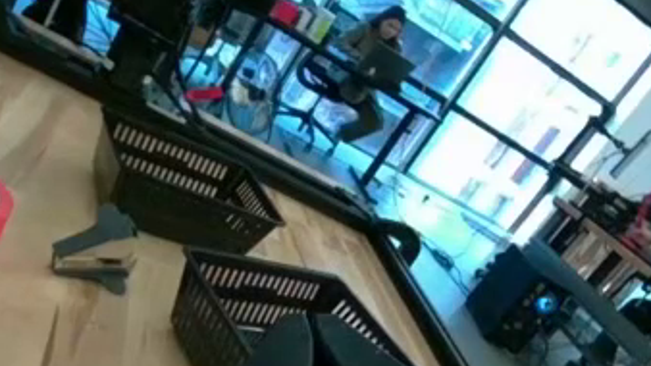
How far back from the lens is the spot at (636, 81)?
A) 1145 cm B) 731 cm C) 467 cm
C
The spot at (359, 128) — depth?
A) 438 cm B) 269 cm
A
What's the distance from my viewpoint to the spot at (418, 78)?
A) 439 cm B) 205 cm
A
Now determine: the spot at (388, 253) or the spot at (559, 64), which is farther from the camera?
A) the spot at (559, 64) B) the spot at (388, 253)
A
